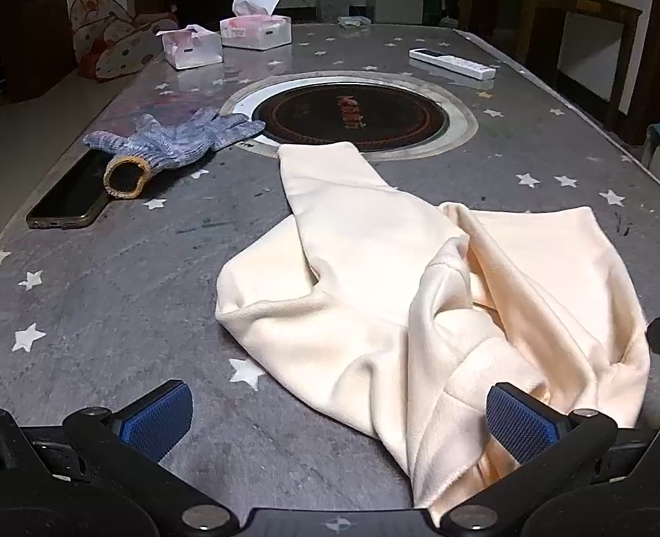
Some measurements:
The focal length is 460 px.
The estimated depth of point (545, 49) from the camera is 2.750 meters.
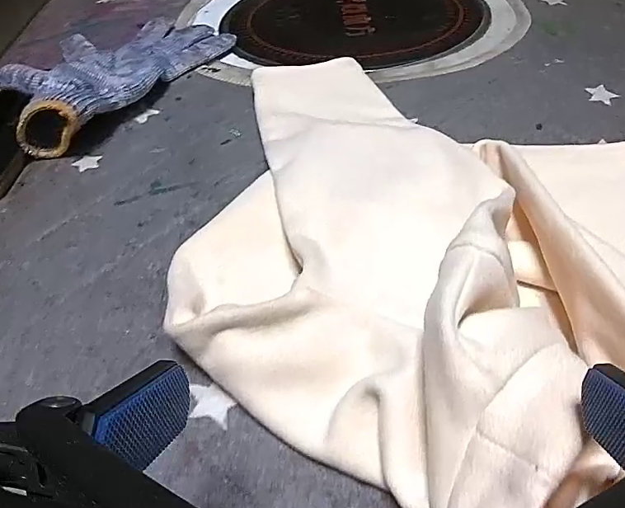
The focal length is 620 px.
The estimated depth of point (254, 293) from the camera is 0.263 meters.
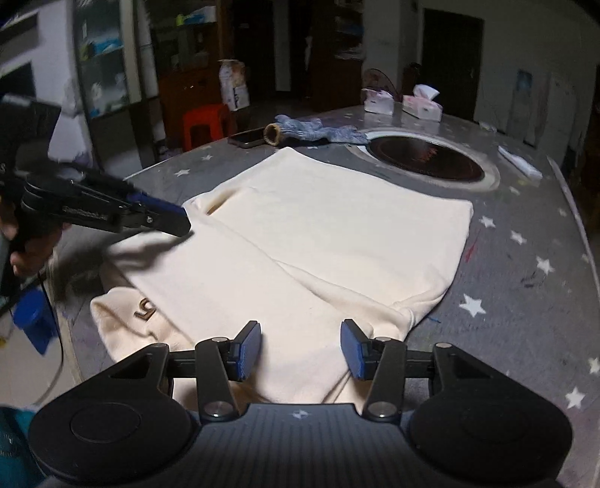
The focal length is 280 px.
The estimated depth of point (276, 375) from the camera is 0.135 meters.
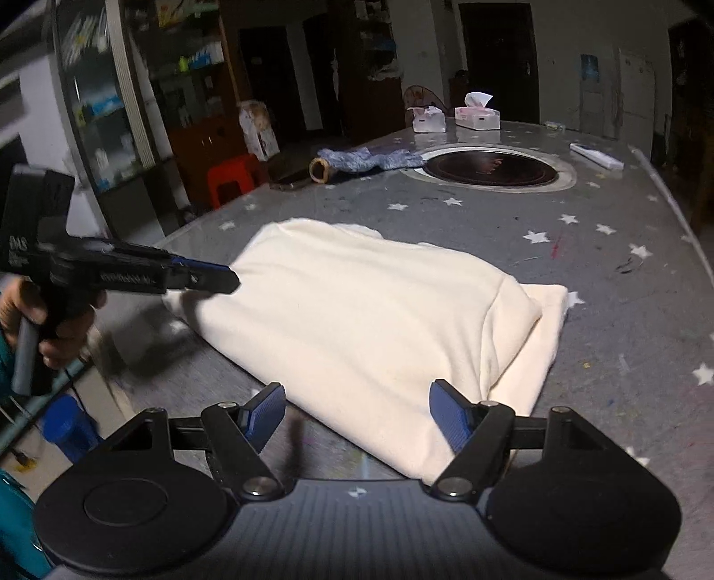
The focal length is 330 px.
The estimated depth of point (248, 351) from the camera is 0.195 meters.
